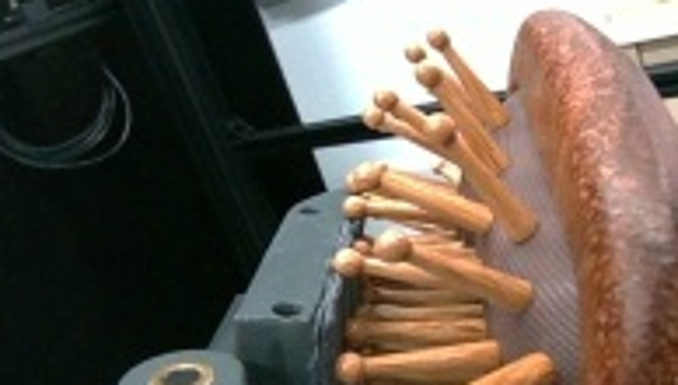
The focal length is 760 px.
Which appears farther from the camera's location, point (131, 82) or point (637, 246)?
point (131, 82)

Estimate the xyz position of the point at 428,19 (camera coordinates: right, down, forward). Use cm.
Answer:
(17.1, -32.4, 141.7)

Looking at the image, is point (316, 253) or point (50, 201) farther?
point (50, 201)

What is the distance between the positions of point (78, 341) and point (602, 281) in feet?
4.994

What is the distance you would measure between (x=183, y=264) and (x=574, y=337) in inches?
61.82

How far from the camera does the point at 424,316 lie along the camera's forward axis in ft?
0.295

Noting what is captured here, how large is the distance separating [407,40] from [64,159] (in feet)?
2.183

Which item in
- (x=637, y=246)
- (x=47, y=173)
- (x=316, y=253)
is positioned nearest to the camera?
(x=637, y=246)

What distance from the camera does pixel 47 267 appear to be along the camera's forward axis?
1.445m

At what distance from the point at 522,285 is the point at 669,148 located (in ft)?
0.071

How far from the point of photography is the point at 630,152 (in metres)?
0.072

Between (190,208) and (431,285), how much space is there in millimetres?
1542

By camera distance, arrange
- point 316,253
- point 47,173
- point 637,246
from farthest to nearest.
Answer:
point 47,173 → point 316,253 → point 637,246

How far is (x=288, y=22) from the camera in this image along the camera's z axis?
5.305 ft

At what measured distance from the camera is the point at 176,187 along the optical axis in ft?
5.195

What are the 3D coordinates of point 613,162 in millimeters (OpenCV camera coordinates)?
(27, -3, 72)

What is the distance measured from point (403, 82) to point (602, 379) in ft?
4.839

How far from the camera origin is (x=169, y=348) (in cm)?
160.8

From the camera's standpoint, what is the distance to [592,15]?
1.228 meters

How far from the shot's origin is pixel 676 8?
1.132 meters

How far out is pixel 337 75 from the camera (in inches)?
63.17

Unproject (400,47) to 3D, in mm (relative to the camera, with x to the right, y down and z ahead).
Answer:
(124, -282, 1480)

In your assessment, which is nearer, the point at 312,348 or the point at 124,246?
the point at 312,348
